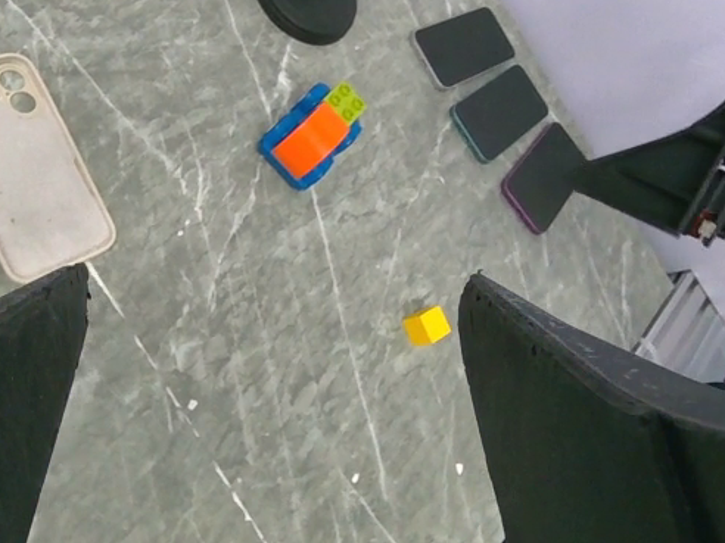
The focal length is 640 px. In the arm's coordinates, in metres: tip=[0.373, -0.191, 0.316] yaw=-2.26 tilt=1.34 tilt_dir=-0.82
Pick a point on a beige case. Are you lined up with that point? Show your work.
Beige case: pixel (16, 168)
Where the gripper would land if lowered vertically: (48, 407)
Gap right in the image ~ -0.045 m
Gap up in the image ~ 0.148 m
Image right, in the arm's axes = (cos(yaw), sin(yaw)) = (cos(-2.26), sin(-2.26)) = (-0.636, -0.772)
Image up, in the arm's axes = (-sin(yaw), cos(yaw)) = (0.772, -0.636)
Move = gap right * image right + gap up * image up = -0.045 * (-0.636, -0.772) + 0.148 * (0.772, -0.636) = (0.143, -0.059) m
Goal = tip + move = (0.373, -0.191) + (0.143, -0.059) = (0.516, -0.250) m
Length of the move = sqrt(0.143**2 + (-0.059)**2) = 0.155 m
Lined up (within 0.02 m)? 0.155 >= 0.02, so no
